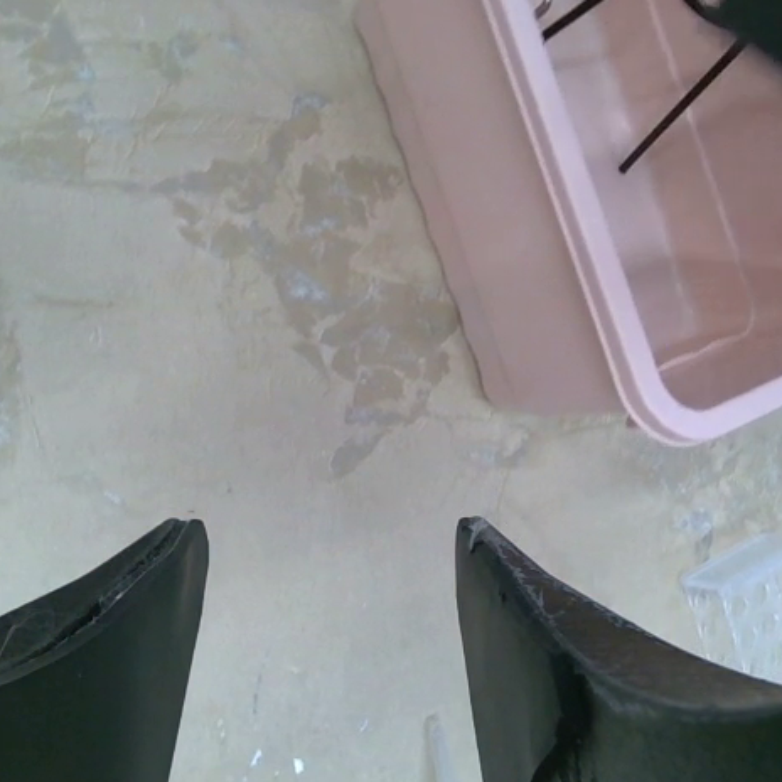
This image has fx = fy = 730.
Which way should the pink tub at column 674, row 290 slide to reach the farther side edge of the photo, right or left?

left

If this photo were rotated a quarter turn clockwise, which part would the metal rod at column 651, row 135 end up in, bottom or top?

bottom

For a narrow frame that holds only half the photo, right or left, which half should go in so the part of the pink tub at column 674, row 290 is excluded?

left

